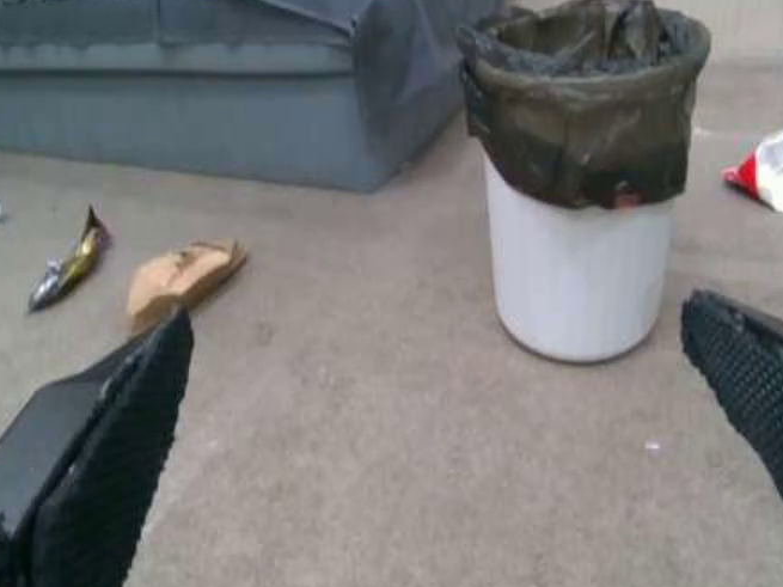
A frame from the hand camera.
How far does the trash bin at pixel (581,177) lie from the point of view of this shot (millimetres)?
526 millimetres.
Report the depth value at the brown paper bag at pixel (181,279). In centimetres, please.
81.4 centimetres.
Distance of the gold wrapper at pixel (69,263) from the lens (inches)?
35.6 inches.
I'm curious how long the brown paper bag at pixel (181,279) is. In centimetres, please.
18.1 centimetres.
